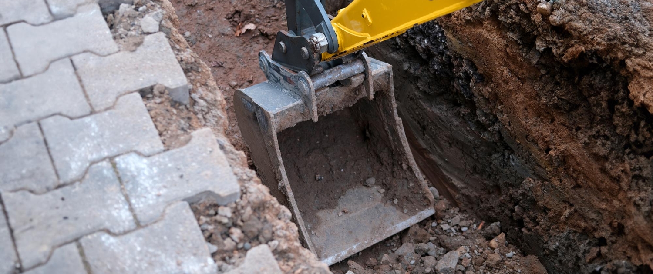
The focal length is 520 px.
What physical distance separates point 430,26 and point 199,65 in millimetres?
2022

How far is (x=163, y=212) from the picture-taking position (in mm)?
1934

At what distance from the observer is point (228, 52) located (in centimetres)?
486

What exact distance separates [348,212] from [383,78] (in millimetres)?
1015

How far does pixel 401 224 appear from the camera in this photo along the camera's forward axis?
12.4 feet

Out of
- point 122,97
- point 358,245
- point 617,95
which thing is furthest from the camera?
point 358,245

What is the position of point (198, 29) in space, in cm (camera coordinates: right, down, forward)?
(-120, -101, 491)

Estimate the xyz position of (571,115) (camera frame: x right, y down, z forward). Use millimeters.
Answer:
(1443, -130, 3080)

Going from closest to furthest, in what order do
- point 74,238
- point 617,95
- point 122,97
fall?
point 74,238, point 122,97, point 617,95

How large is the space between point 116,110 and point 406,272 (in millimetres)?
2163

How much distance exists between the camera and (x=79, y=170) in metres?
1.99

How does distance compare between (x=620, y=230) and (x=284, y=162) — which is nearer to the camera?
(x=620, y=230)

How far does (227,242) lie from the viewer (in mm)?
1943

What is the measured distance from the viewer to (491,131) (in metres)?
3.63

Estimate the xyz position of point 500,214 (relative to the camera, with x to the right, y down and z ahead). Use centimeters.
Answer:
(123, 55, 369)

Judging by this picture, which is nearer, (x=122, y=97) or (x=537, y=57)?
(x=122, y=97)

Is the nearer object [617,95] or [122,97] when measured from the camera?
[122,97]

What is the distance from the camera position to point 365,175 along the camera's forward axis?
4.06 m

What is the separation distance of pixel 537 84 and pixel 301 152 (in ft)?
5.68

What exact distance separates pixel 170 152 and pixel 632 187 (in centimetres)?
225

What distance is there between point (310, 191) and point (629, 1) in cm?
236

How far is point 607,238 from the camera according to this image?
2.84 meters

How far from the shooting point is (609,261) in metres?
2.79
